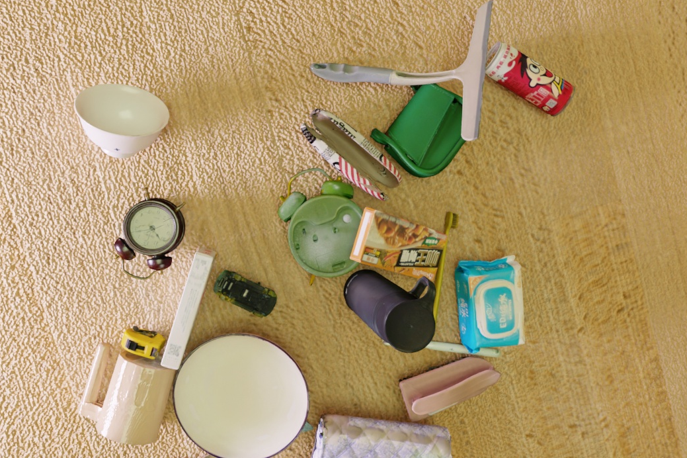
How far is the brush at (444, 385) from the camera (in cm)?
89.7
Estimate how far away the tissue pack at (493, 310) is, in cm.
90.2
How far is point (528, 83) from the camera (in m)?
0.870
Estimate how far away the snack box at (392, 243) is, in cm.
86.4
